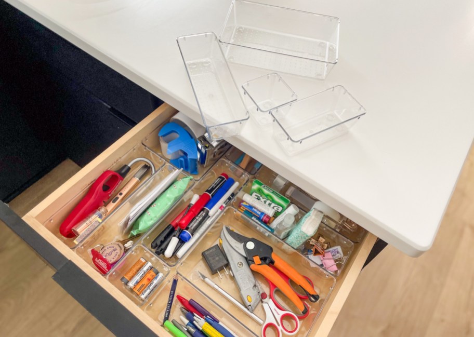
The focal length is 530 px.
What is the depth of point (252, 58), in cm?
91.0
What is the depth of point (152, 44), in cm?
90.3
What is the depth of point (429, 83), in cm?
90.8
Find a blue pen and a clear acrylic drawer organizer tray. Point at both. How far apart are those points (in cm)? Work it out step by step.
Blue pen: at (205, 211), depth ≈ 95.8 cm
Clear acrylic drawer organizer tray: at (212, 85), depth ≈ 89.9 cm
Difference in the image plane ≈ 21.9 cm
Depth difference = 95.8 - 89.9 = 5.9 cm
Straight-line distance = sqrt(difference in the image plane^2 + depth difference^2) = sqrt(21.9^2 + 5.9^2) = 22.7 cm
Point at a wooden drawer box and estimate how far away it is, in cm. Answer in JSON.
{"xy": [110, 293], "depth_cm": 82.3}
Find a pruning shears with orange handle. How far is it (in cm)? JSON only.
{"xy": [263, 263], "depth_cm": 91.3}
